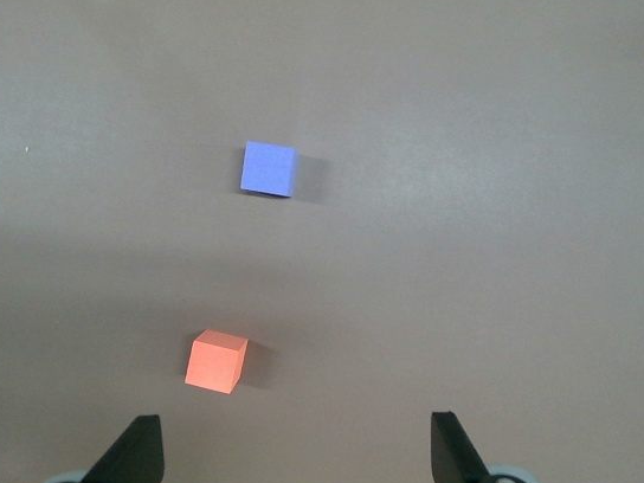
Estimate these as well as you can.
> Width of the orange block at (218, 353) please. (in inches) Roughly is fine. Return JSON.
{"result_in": 3}
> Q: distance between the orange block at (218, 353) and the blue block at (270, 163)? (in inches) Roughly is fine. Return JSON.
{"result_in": 10}
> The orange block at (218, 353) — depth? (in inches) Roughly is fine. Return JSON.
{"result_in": 24}
